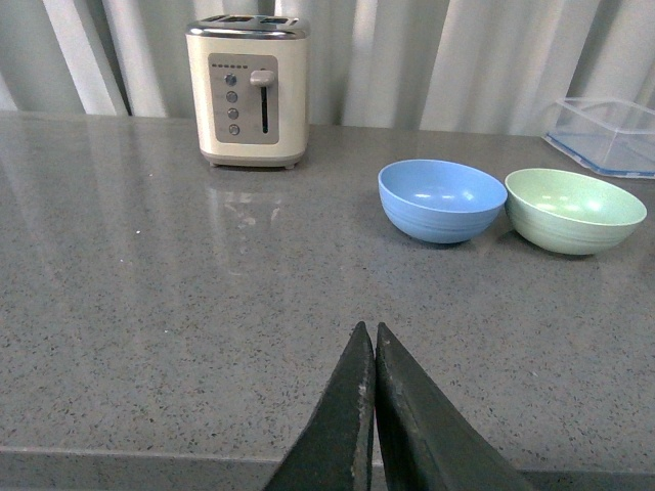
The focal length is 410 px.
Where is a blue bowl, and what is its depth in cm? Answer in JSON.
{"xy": [441, 199], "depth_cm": 47.9}
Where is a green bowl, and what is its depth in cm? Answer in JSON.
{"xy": [574, 210], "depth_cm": 46.2}
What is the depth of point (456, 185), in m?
0.47
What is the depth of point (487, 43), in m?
0.72
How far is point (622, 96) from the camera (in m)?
0.74
